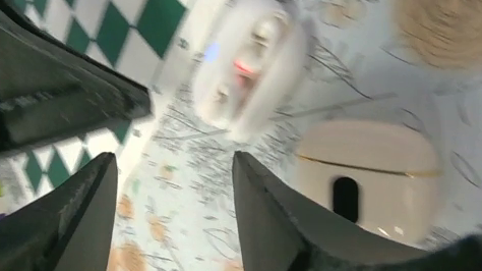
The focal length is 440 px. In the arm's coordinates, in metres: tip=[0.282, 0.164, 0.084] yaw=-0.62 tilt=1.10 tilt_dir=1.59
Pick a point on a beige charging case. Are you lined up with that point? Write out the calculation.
Beige charging case: at (367, 160)
Going straight down, the gripper lands at: (306, 140)
Error right in the image: about 0.039 m
Error up in the image: about 0.000 m
Image right, in the arm's axes = (cos(yaw), sin(yaw)) = (cos(-0.62), sin(-0.62)) = (0.814, -0.581)
Image up, in the arm's axes = (-sin(yaw), cos(yaw)) = (0.581, 0.814)
Move = error right * image right + error up * image up = 0.039 * (0.814, -0.581) + 0.000 * (0.581, 0.814) = (0.032, -0.023) m
Target = tip + move = (0.282, 0.164) + (0.032, -0.023) = (0.314, 0.141) m
Length of the move = sqrt(0.032^2 + (-0.023)^2) = 0.039 m
Lined up (within 0.02 m)? 0.039 >= 0.02, so no
